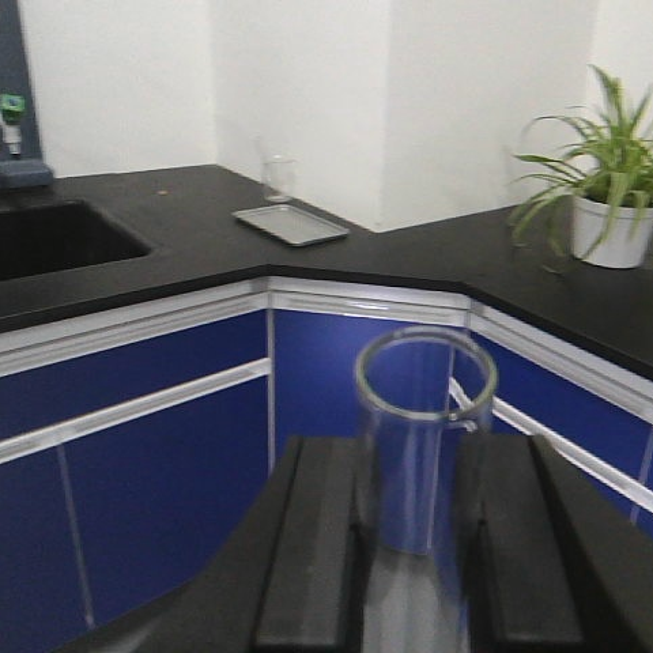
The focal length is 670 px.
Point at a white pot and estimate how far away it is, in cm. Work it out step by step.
Pixel: (622, 250)
Edge pixels: (574, 229), (647, 241)
Size in the image = sqrt((647 - 574)**2 + (241 - 229)**2) = 74 px
Real size ~ 14.1 cm
Distance = focal length * real size / size in the image = 670 * 14.1 / 74 = 127.7 cm
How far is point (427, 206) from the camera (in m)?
1.480
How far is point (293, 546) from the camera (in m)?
0.087
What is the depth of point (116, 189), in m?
1.544
